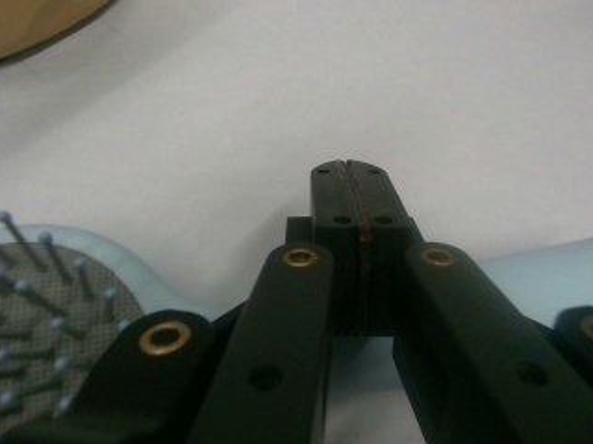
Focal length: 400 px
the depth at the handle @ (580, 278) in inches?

Approx. 4.2 inches.

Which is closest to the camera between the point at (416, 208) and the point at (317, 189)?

The point at (317, 189).

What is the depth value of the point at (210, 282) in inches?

Approx. 4.4 inches.

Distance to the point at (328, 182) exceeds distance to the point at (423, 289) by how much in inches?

Approx. 1.3 inches.

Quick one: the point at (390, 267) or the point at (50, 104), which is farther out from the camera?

The point at (50, 104).

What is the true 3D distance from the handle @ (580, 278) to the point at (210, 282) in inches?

Approx. 4.1 inches.

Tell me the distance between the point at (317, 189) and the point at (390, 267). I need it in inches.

Approx. 1.1 inches.

